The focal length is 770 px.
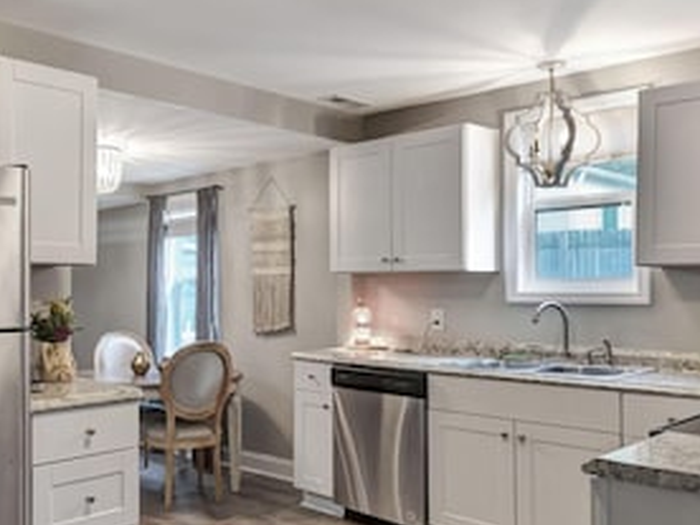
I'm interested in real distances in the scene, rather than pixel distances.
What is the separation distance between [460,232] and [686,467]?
2.80m

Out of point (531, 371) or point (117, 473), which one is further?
point (531, 371)

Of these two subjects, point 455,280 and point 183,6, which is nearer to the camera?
point 183,6

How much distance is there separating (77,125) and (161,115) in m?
1.09

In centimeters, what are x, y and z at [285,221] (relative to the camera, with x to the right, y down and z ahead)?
(-47, -28, 540)

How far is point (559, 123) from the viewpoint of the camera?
395 centimetres

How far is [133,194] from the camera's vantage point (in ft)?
21.6

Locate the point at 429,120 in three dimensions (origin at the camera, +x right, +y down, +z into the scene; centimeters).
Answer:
(45, -85, 485)

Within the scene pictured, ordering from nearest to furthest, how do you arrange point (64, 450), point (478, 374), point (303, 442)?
1. point (64, 450)
2. point (478, 374)
3. point (303, 442)

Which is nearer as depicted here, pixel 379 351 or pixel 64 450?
pixel 64 450

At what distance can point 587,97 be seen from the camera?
427cm

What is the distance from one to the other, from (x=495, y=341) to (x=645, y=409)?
124 centimetres

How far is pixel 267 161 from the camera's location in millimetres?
5514

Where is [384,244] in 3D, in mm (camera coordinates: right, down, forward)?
(173, -100, 4636)

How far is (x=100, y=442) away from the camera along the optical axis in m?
2.73

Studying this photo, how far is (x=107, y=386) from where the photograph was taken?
2.92m

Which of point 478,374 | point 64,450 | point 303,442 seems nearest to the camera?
point 64,450

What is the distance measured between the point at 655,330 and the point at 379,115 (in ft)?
6.92

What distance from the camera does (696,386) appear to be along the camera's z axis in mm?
3370

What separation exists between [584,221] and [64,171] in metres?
2.71

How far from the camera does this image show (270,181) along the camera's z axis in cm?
556

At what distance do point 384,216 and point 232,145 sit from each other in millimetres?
1096

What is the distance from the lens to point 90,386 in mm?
2953
